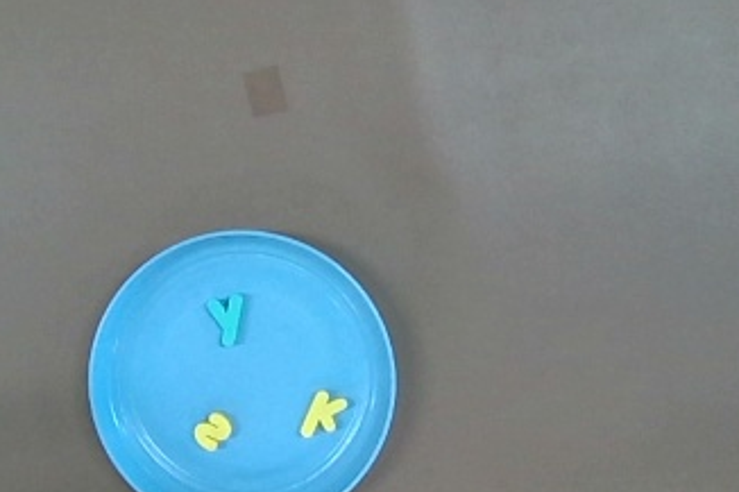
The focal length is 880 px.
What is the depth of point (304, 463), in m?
0.588
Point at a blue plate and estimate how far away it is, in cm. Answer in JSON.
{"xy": [205, 393], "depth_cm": 58.6}
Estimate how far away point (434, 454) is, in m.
0.595
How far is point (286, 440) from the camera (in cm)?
58.8
